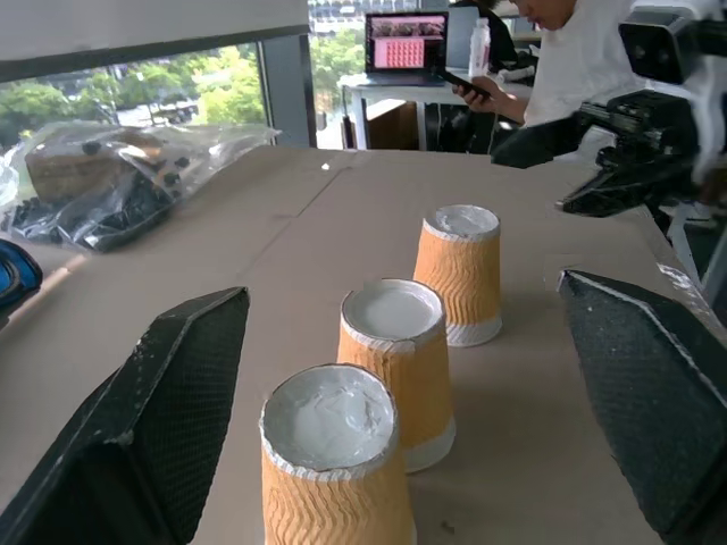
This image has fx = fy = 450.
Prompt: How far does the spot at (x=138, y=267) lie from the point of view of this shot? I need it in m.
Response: Estimated at 0.442 m.

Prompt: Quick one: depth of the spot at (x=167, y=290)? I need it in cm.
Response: 40.0 cm or so.

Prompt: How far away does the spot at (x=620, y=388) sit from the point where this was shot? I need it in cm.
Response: I'd estimate 7.8 cm.

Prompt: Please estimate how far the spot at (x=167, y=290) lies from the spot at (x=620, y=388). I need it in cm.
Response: Just about 39.1 cm.

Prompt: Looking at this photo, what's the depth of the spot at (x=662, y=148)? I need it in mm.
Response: Roughly 255 mm.

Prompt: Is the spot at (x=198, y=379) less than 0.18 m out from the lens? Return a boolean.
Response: true

